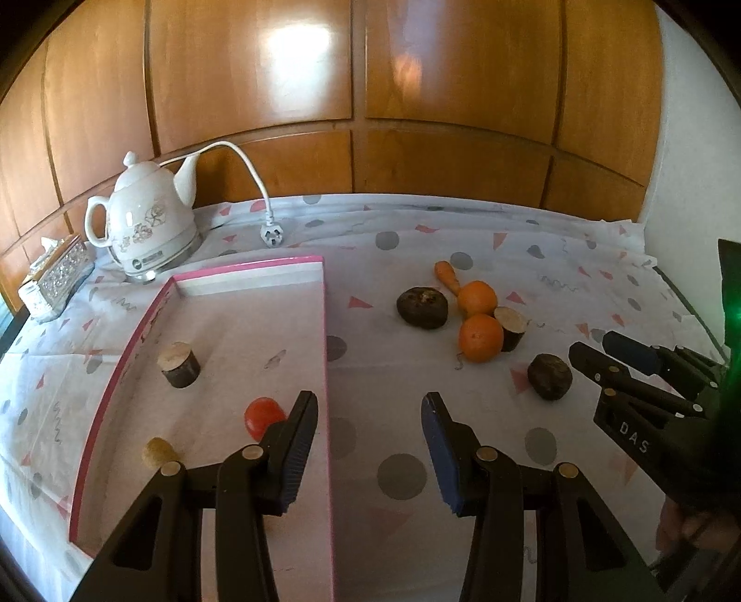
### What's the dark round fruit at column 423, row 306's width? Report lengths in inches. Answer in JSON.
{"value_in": 1.8}

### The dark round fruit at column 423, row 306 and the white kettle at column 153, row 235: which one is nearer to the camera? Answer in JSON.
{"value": "dark round fruit"}

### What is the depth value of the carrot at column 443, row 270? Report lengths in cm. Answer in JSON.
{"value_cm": 31.1}

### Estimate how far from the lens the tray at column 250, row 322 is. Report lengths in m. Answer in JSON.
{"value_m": 0.253}

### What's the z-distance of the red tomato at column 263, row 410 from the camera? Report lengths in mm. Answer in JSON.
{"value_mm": 159}

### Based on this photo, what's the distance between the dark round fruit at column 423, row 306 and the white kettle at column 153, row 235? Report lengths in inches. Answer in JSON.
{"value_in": 14.7}

